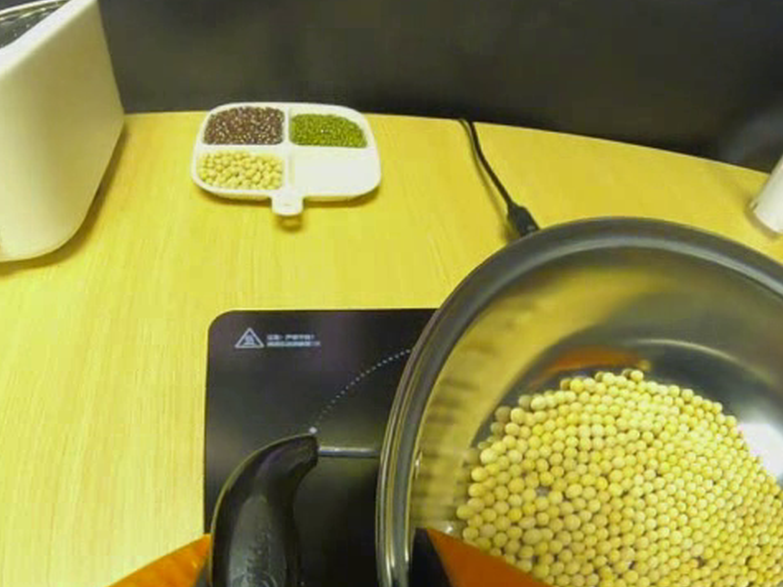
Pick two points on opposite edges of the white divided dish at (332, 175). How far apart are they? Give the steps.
Actual size ≈ 16.0 cm
Opposite edges: (193, 154), (379, 164)
Size in the image = √((379 - 193)² + (164 - 154)²) = 186 px
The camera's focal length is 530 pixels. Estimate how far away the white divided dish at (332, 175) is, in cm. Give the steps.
Distance from the camera = focal length · actual size / size in the image = 530 · 16.0 / 186 = 45.6 cm
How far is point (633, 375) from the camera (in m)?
0.217
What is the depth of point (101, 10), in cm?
37.9
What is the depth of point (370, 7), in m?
0.404
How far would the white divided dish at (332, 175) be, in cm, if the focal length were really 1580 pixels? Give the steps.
Distance from the camera = focal length · actual size / size in the image = 1580 · 16.0 / 186 = 135.9 cm
